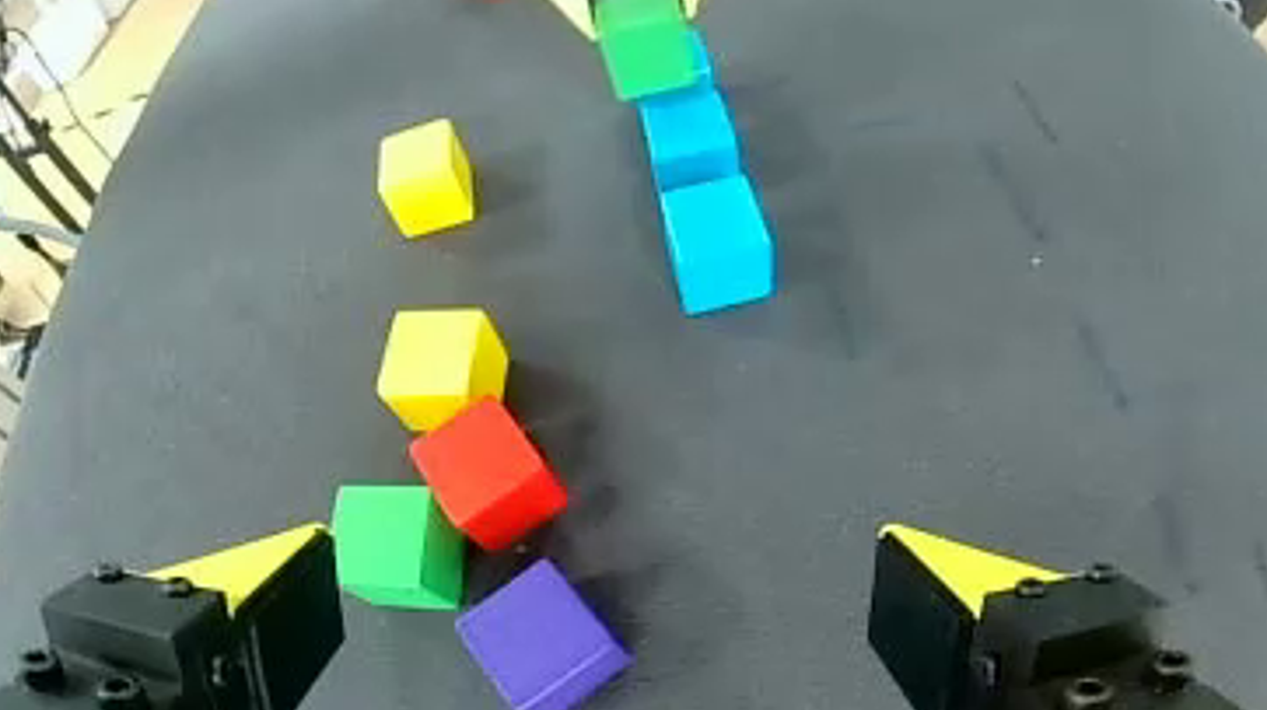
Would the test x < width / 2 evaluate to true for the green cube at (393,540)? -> yes
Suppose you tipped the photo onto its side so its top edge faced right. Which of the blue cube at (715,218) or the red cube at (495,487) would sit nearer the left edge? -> the red cube
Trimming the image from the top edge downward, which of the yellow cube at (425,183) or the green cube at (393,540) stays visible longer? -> the green cube
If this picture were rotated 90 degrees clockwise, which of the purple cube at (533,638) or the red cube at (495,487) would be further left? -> the purple cube
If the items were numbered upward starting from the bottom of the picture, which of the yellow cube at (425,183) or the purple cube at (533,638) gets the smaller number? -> the purple cube
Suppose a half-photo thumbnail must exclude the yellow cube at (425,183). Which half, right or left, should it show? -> right
